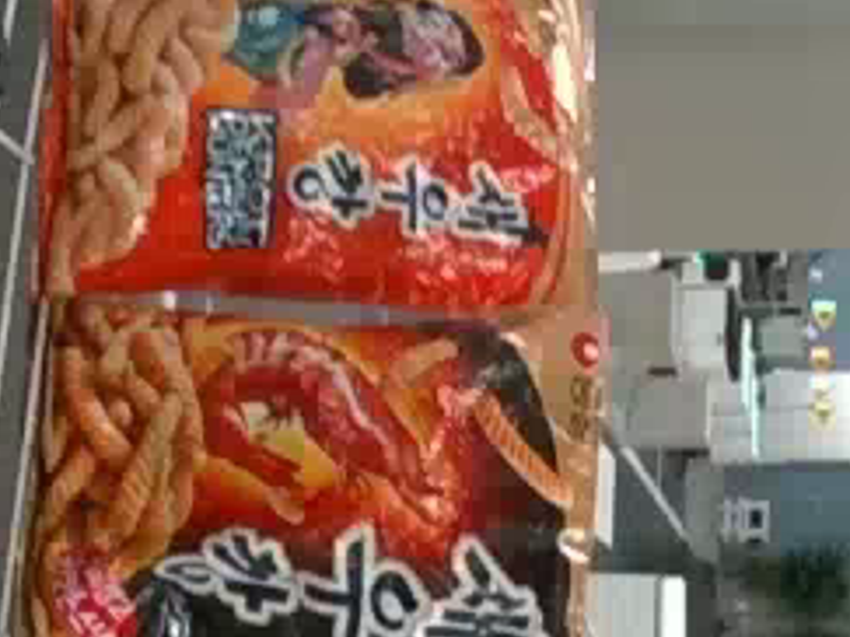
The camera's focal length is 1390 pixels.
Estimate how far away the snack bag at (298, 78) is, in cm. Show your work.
Actual size: about 20.0 cm
Opposite edges: (50, 67), (588, 91)
Apparent size = sqrt((588 - 50)^2 + (91 - 67)^2) = 539 px
Distance from the camera = focal length * actual size / apparent size = 1390 * 20.0 / 539 = 51.6 cm
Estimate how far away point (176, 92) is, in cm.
48.0
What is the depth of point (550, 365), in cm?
49.3
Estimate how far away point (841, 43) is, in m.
1.674
